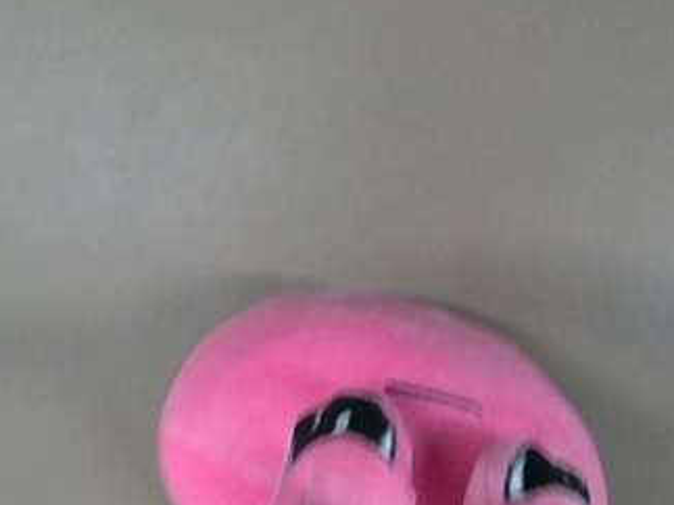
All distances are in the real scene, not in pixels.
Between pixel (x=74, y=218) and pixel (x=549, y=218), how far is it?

Approximately 0.233 meters.

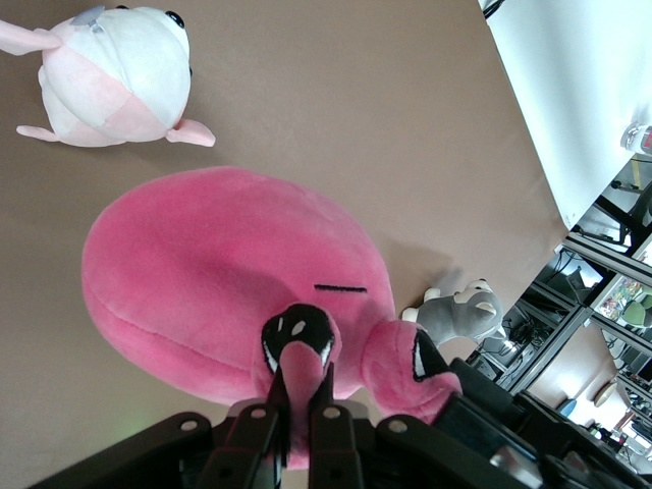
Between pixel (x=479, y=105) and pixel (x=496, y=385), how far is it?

Approximately 0.625 meters.

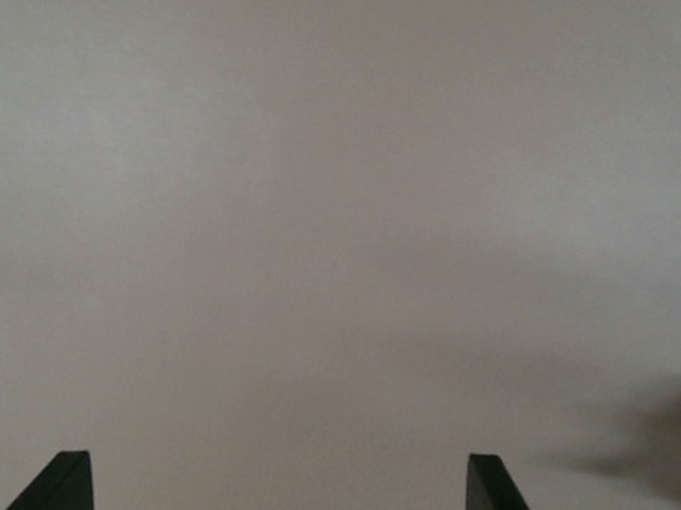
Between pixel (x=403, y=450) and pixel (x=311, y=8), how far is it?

Approximately 0.402 meters.

